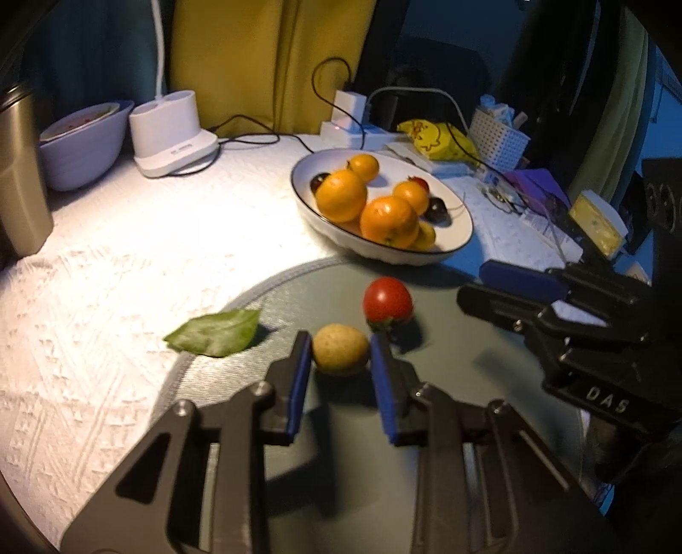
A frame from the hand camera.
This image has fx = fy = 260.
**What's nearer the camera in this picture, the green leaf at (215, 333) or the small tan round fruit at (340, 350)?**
the small tan round fruit

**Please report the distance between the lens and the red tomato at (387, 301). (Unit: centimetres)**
approx. 14 centimetres

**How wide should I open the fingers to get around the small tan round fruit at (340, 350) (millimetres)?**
approx. 25 millimetres

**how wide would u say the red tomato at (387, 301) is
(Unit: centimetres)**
approx. 3 centimetres

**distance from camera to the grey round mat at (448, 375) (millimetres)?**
approx. 144 millimetres

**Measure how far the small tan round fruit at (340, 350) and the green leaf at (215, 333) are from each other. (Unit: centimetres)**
approx. 7 centimetres

